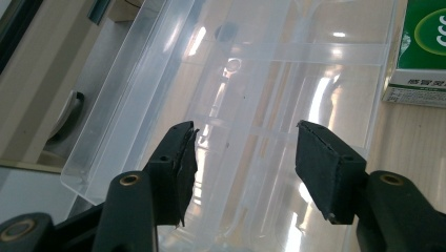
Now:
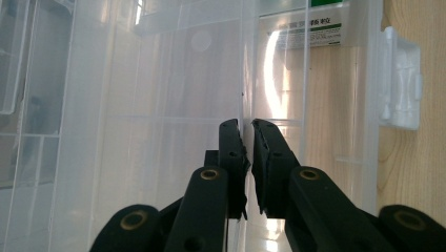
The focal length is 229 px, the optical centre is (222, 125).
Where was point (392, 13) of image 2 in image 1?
out of view
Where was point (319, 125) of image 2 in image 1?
[425, 186]
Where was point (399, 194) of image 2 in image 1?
out of view
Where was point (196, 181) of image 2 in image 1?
on the gripper
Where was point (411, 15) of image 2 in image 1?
out of view
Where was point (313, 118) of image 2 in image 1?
[419, 177]
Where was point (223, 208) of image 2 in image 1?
on the gripper
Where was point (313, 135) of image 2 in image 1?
hidden
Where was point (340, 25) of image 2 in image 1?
out of view
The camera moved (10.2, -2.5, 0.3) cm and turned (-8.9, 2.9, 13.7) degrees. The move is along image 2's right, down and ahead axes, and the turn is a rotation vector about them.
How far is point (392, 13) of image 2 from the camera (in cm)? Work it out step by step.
Match in image 1: out of view, so can't triangulate
Depth ≈ 23.2 cm
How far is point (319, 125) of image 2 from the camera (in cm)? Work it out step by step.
Match in image 1: (425, 186)
Lens distortion: small
With the camera's turn undone = (425, 186) rotated by (8.9, -2.9, -13.7) degrees = (407, 102)
Disparity in x = 407 - 319 = 88 px
Pixels from centre = 407 - 222 = 185 px
Depth = (focal length × move right - pixels from centre × move ahead) / disparity = (229 × 10.2 - 185 × 0.3) / 88 = (2335.8 - 55.5) / 88 = 2280.3 / 88 = 25.9 cm
